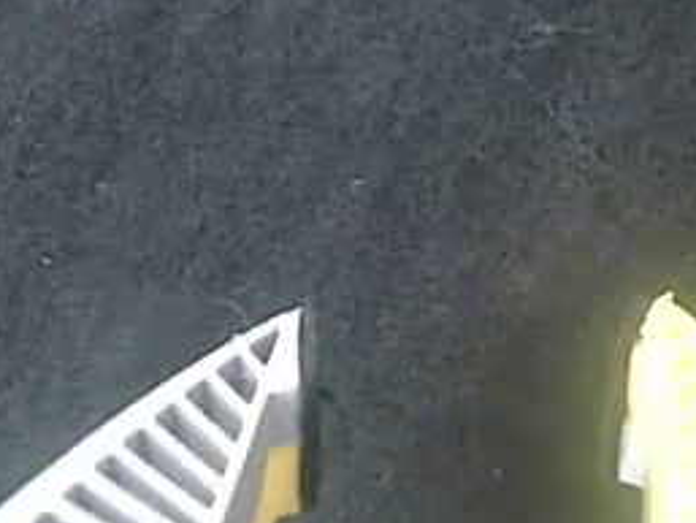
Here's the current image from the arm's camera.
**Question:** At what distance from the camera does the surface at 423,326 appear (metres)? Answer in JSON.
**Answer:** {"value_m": 0.16}

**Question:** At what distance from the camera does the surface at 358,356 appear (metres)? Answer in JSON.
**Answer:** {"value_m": 0.16}

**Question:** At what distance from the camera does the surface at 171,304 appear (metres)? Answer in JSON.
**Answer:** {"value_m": 0.17}

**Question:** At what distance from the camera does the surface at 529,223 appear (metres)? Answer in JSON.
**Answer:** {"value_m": 0.16}

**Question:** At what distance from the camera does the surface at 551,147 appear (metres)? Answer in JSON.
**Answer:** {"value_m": 0.16}

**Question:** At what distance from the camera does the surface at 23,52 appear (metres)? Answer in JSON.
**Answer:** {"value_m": 0.18}

